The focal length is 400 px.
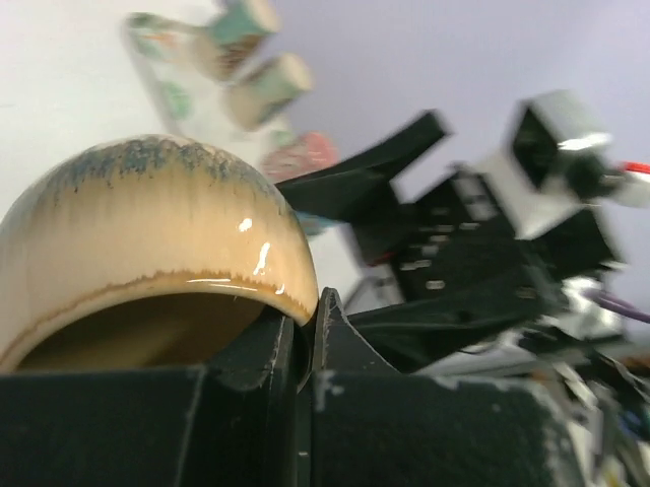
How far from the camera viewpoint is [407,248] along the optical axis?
26.5cm

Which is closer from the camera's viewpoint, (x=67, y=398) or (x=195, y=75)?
(x=67, y=398)

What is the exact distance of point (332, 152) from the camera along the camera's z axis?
74.2 centimetres

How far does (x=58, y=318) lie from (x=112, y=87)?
56.8 centimetres

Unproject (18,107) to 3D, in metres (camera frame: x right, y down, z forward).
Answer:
(-0.338, -0.156, 0.438)

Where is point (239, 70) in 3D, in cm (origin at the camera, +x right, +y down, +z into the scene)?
(-15.6, -33.2, 74.3)

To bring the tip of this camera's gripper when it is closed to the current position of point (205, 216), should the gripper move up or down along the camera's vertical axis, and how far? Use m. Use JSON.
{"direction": "up", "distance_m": 0.025}

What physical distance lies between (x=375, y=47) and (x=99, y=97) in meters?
0.53

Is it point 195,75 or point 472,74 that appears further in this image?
point 472,74

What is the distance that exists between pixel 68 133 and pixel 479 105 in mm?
684

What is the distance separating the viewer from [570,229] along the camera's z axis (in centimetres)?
25.2

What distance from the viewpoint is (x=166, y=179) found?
3.89 inches

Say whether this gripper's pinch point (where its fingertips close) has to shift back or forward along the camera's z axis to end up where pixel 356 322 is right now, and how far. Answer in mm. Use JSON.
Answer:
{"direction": "forward", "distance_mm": 47}

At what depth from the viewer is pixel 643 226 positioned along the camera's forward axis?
72.5cm

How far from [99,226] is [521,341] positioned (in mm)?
581

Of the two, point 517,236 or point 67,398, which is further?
point 517,236

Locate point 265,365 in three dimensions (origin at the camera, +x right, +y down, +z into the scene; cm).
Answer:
(-1.1, 2.3, 7.7)

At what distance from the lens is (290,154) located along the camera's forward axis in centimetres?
71.3

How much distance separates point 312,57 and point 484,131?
392 millimetres

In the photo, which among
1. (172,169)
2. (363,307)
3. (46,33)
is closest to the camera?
(172,169)

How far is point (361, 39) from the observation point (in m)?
0.80

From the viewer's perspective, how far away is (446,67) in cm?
75.8

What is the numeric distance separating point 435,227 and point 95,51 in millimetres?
544

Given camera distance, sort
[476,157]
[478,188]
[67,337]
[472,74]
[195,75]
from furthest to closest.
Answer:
[476,157]
[472,74]
[195,75]
[478,188]
[67,337]

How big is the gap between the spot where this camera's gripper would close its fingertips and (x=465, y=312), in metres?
0.09

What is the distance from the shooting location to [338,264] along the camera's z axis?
34.43 inches

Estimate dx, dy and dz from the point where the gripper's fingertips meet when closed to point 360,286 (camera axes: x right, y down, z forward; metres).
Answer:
(0.090, 0.071, 0.766)
